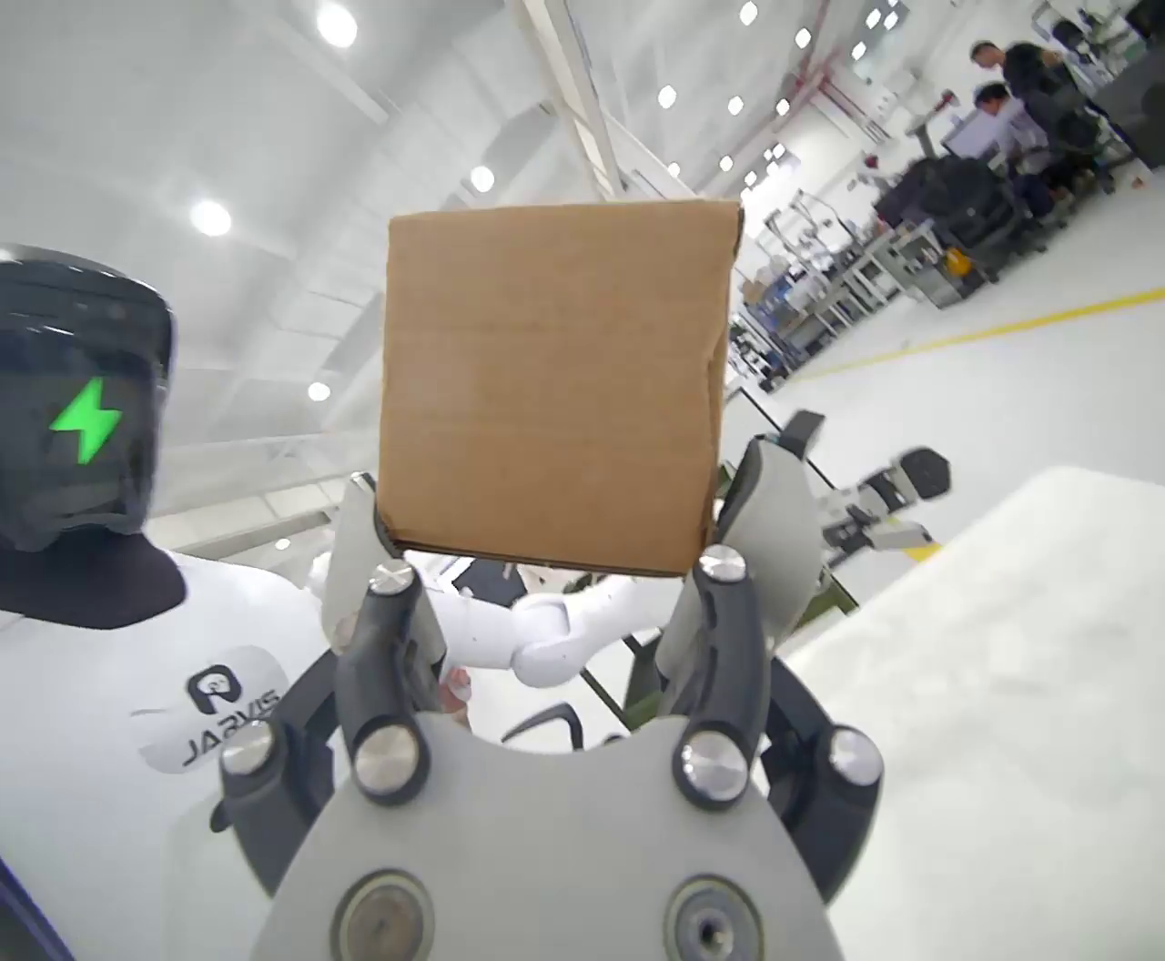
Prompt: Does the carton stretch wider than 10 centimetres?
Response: no

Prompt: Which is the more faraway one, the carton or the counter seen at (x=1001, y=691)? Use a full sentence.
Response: Comparing the counter and the carton, the more distant object is the counter.

